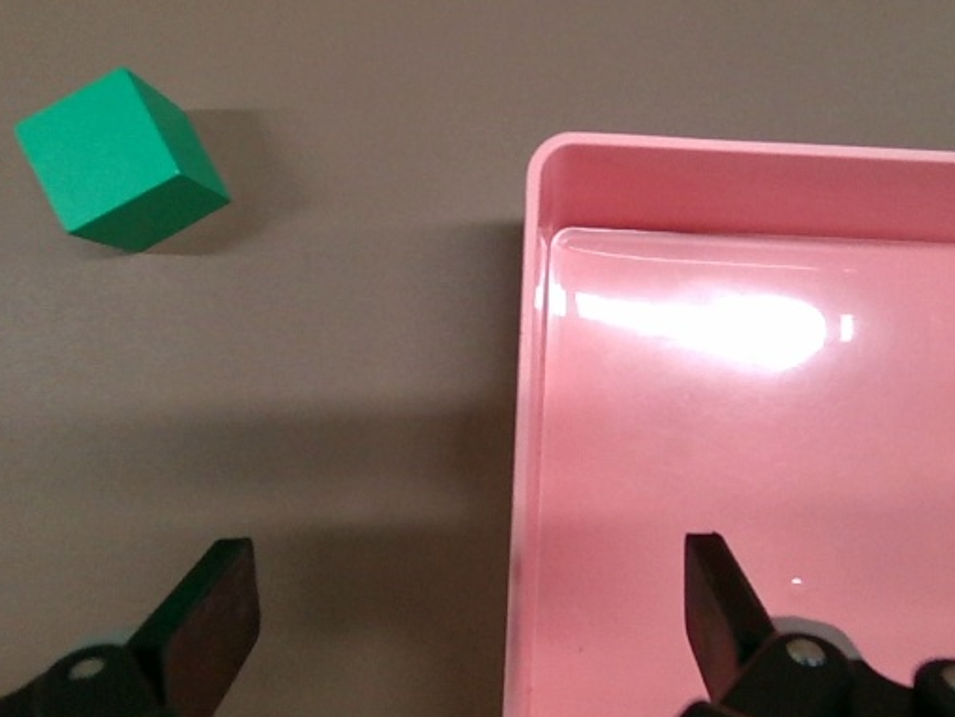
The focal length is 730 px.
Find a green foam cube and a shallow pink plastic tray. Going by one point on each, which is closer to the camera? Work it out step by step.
Green foam cube: pixel (125, 170), depth ≈ 27.3 cm
Shallow pink plastic tray: pixel (835, 358), depth ≈ 31.3 cm
Depths: 27.3 < 31.3
Closer: green foam cube
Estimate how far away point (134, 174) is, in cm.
27.3
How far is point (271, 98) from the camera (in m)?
0.327
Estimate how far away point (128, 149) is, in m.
0.273
